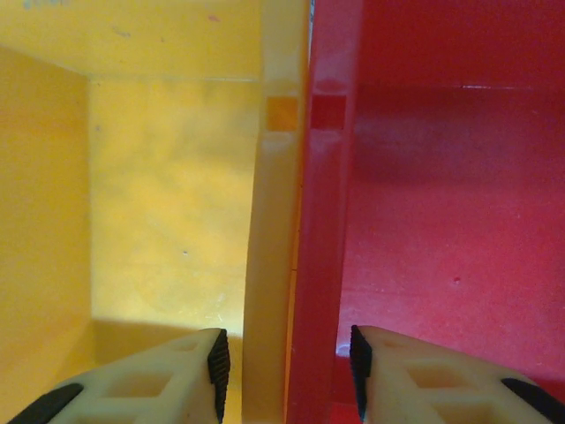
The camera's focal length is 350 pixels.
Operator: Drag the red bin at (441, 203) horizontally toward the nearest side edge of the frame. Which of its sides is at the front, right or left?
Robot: right
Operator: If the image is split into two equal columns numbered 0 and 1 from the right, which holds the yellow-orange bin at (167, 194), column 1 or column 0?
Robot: column 1
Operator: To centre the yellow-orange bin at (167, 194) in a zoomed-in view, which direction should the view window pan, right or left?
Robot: left
